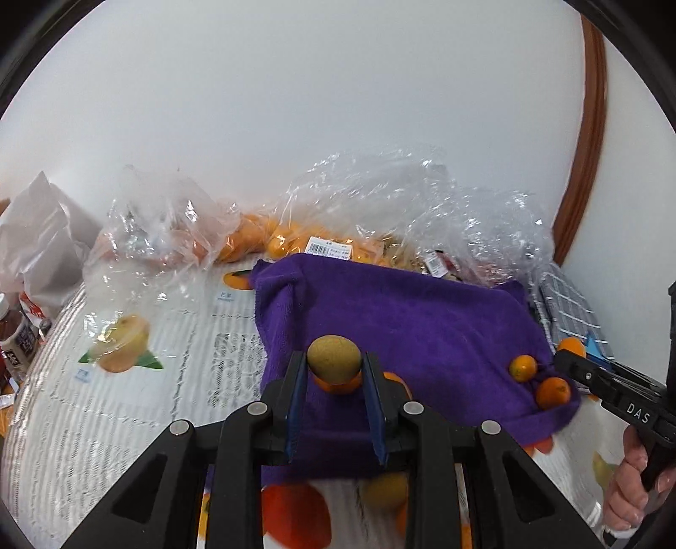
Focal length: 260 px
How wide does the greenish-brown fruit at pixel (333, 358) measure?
2.4cm.
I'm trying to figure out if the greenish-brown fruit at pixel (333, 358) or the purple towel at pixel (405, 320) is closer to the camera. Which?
The greenish-brown fruit.
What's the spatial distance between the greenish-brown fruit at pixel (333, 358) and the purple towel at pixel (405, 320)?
18.7cm.
